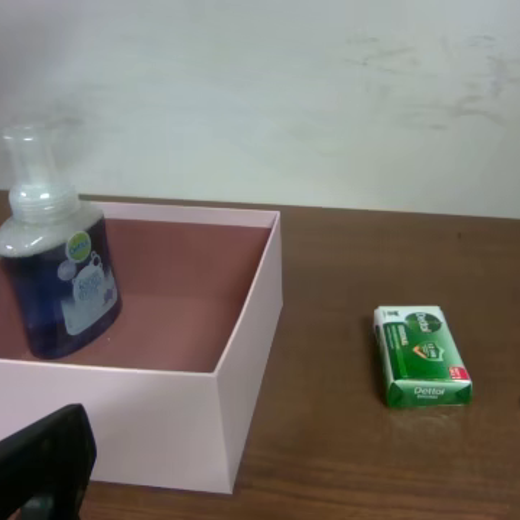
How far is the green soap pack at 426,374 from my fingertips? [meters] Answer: 0.236 m
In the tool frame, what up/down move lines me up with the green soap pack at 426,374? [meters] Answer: 0.131 m down
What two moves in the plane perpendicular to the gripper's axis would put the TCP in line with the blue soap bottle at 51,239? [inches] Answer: 7.2 in left, 1.9 in down
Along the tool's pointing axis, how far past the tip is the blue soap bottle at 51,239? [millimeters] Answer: 222 mm
